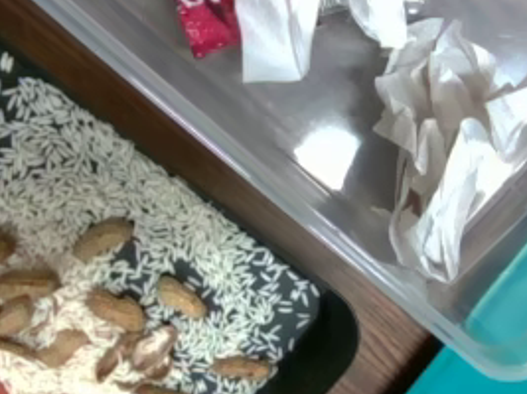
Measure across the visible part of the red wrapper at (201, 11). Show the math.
Physical span ≈ 2.0 cm
Opposite edges: (179, 15), (233, 7)
Span in pixels = √((233 − 179)² + (15 − 7)²) = 55 px
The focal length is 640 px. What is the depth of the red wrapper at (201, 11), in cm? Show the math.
Distance from the camera = focal length × physical span ÷ span in pixels = 640 × 2.0 ÷ 55 = 23.3 cm
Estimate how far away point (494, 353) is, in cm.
21.9
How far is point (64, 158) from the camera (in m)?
0.269
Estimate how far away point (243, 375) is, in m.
0.308
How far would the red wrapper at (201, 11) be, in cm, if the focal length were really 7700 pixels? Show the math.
Distance from the camera = focal length × physical span ÷ span in pixels = 7700 × 2.0 ÷ 55 = 280.0 cm
